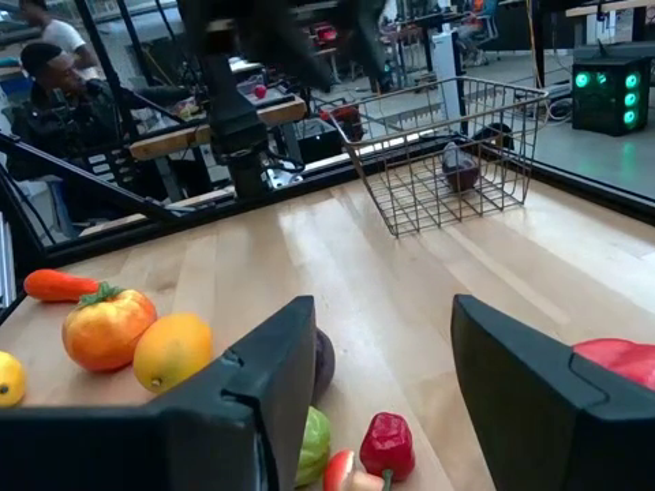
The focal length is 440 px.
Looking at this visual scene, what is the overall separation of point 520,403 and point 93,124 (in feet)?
7.962

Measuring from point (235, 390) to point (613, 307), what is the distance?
13.42 inches

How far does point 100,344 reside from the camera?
1.276 feet

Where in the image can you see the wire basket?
[446, 172]

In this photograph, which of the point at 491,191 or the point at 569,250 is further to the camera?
the point at 491,191

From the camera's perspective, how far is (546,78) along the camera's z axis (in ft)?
13.340

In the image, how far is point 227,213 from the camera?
0.762 m

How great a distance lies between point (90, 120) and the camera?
6.948 ft

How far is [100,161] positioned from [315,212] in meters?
1.851

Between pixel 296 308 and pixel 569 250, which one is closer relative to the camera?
pixel 296 308

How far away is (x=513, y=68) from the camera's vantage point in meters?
4.330

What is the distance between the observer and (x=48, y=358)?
472 mm

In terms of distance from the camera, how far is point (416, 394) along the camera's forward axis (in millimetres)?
293

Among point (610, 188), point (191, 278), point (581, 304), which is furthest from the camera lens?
point (191, 278)

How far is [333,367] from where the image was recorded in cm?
31.9

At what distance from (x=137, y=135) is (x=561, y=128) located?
3217mm

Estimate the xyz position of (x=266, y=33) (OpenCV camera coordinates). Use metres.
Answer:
(-0.045, -0.159, 0.332)

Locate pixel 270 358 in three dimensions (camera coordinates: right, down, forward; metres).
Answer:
(-0.009, 0.018, 0.073)
